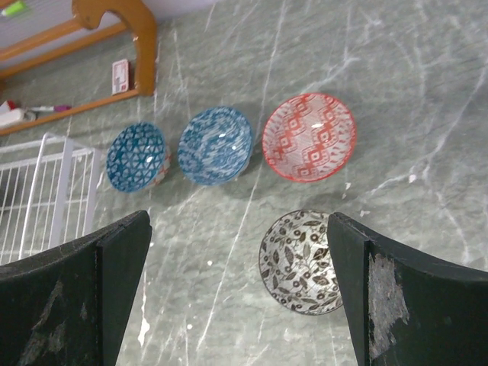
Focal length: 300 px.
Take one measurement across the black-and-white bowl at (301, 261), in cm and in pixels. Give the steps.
Physical span ~ 11.4 cm
Edges: (289, 213), (305, 314)
Span in the image = sqrt((305 - 289)**2 + (314 - 213)**2) = 102 px
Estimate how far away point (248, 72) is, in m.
0.503
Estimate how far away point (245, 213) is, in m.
0.444
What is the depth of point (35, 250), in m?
0.583
